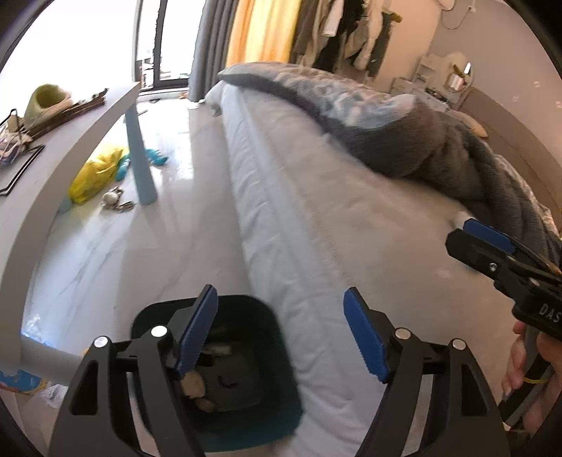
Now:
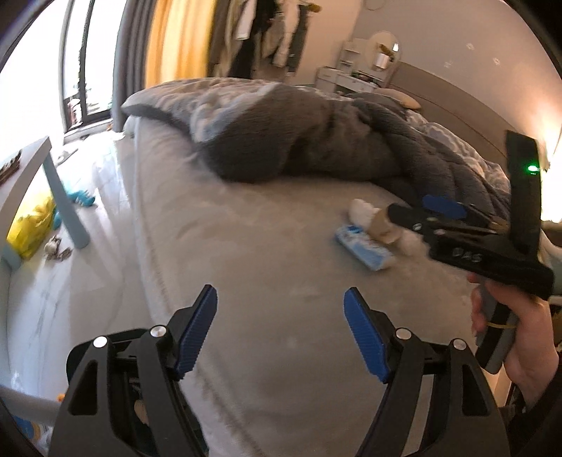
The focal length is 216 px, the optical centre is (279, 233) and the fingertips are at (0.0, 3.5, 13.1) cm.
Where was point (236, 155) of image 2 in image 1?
[391, 149]
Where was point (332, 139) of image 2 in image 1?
[447, 157]
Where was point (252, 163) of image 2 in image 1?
[399, 160]
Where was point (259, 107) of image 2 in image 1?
[413, 115]
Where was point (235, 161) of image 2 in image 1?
[388, 154]
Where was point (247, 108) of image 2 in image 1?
[407, 112]
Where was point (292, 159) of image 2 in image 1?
[420, 165]
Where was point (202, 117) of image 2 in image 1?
[351, 105]
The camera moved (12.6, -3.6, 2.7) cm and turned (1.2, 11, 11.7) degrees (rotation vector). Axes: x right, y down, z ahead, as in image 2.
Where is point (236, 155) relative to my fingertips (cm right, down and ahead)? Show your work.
Same point in image 1: (391, 149)
Lens distortion: too large to triangulate
Depth by eye ≈ 24.2 cm
Right of the camera ≈ -5.1 cm
Down from the camera ≈ -9.4 cm
Offset = (right, down, depth) - fingertips = (-5.1, -9.4, 24.2) - (0.0, 3.5, 13.1) = (-5.1, -12.9, 11.1) cm
Is that point where the fingertips would close? no
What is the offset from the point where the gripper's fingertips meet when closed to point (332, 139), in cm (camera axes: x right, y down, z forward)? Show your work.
Same point in image 1: (447, 157)
Lens distortion: too large to triangulate
Depth by eye ≈ 29.5 cm
Right of the camera ≈ 7.9 cm
Down from the camera ≈ -14.1 cm
Offset = (right, down, depth) - fingertips = (7.9, -14.1, 29.5) - (0.0, 3.5, 13.1) = (7.9, -17.6, 16.4) cm
Is that point where the fingertips would close? no
